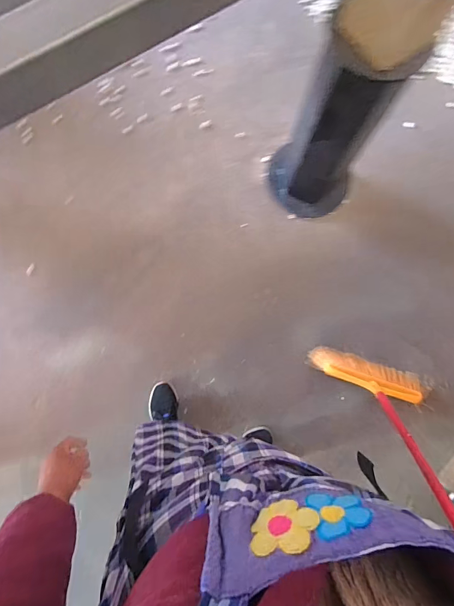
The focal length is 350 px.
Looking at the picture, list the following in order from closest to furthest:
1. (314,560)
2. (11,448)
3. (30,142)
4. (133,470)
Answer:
(314,560)
(133,470)
(11,448)
(30,142)

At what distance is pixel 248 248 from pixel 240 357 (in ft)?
1.28

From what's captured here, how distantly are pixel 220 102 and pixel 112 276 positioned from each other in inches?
30.42

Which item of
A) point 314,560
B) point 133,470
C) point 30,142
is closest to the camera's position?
point 314,560

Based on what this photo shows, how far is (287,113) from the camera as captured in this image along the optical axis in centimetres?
121.8

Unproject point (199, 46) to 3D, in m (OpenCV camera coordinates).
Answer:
(-0.104, -0.982, 1.306)

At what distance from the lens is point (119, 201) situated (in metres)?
1.27

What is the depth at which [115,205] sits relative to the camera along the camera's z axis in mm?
1269

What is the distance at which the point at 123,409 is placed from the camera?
1.16 m

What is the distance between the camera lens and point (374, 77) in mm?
771

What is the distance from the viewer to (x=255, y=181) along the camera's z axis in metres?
1.28

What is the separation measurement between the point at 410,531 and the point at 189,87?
4.904ft

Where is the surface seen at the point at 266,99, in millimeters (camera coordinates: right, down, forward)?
(140, -739, 1251)

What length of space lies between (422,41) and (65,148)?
1158 millimetres

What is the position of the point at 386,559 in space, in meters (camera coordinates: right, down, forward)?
(0.098, 0.158, 0.222)

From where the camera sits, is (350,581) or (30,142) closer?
(350,581)

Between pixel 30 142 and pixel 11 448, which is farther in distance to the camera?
pixel 30 142

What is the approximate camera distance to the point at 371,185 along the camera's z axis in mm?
1513

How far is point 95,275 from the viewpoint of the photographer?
1228mm

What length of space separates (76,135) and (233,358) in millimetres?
1022

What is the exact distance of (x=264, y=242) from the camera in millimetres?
1254

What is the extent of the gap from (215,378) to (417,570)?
0.99 meters

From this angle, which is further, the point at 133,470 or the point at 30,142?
the point at 30,142
